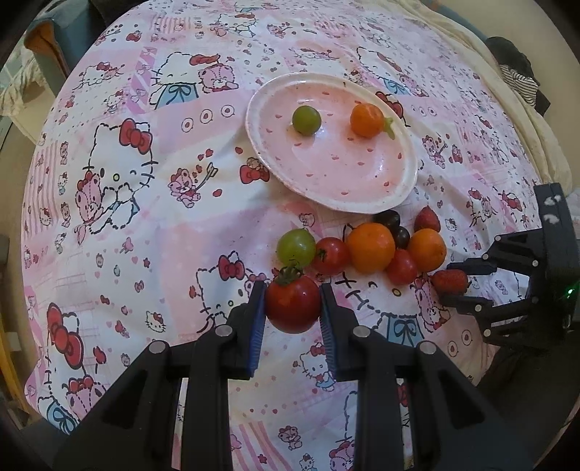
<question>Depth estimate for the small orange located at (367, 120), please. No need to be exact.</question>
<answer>22 cm</answer>
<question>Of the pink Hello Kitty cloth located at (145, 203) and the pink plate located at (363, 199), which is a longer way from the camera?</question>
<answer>The pink plate</answer>
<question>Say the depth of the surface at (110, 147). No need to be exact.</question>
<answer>16 cm</answer>
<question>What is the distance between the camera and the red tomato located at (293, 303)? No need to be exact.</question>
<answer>10 cm</answer>
